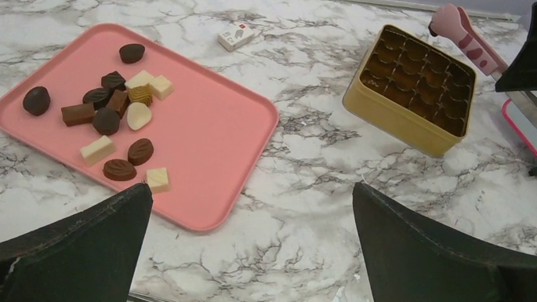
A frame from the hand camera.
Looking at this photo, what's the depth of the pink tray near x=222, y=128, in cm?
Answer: Approx. 46.5cm.
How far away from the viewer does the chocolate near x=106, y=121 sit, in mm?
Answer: Approx. 408mm.
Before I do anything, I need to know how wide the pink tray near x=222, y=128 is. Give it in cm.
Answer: Approx. 30.9cm.
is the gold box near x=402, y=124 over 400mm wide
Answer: Nope.
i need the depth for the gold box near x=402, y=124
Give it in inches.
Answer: Approx. 20.1in.
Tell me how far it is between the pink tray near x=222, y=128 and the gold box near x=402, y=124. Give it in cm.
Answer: Approx. 27.0cm.
